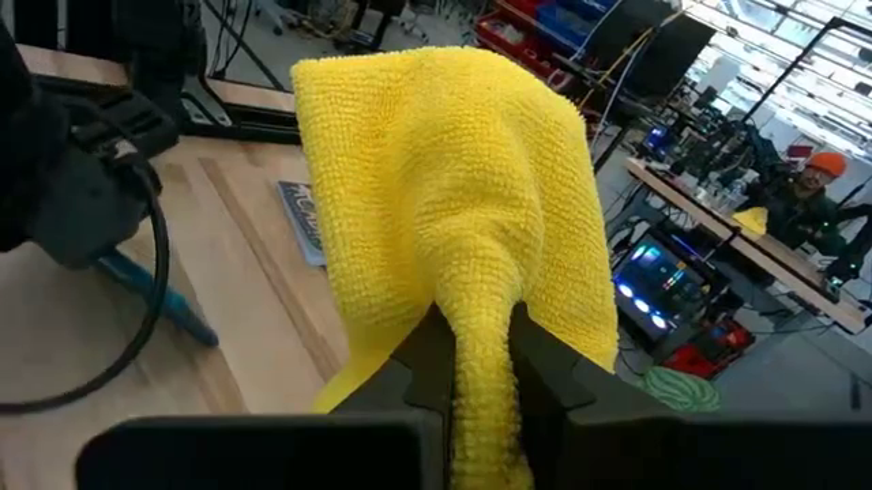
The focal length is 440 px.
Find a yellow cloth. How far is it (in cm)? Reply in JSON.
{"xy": [446, 149], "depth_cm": 10.1}
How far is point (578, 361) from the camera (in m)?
0.072
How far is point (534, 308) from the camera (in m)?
0.105
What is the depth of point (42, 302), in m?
0.324
